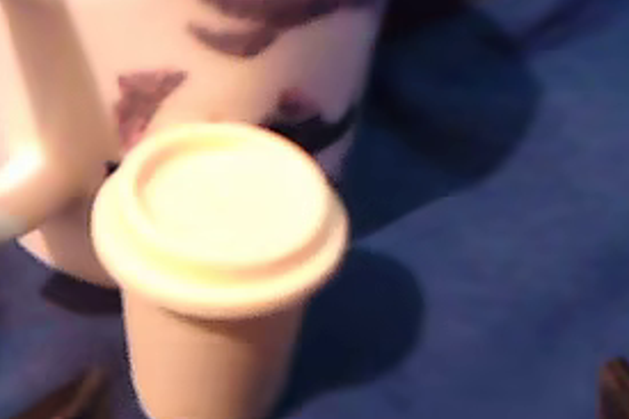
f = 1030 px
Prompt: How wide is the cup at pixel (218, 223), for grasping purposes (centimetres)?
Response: 3.2 centimetres

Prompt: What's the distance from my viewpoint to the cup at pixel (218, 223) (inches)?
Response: 5.5 inches

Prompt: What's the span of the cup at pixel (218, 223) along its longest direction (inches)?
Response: 1.8 inches

